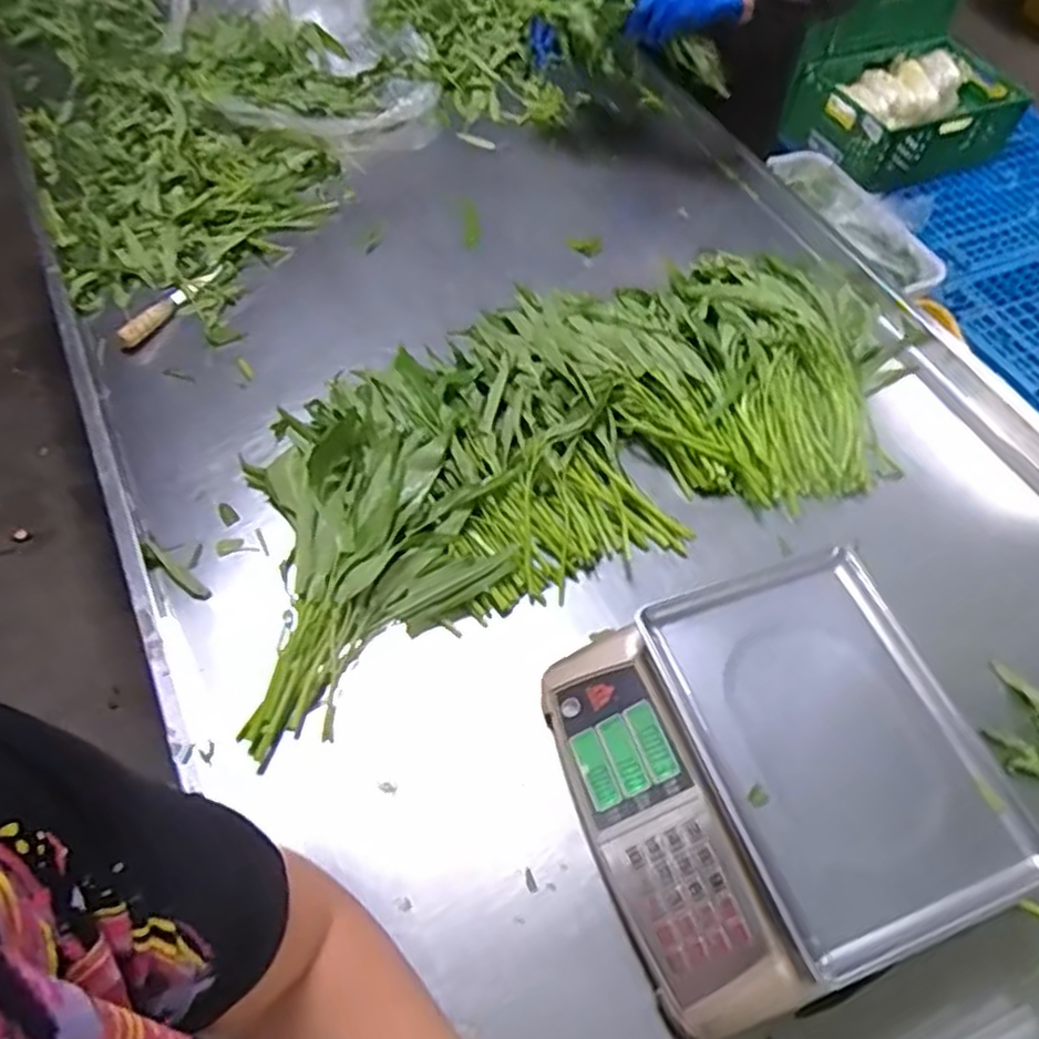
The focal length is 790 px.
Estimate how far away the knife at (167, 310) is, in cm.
98.2
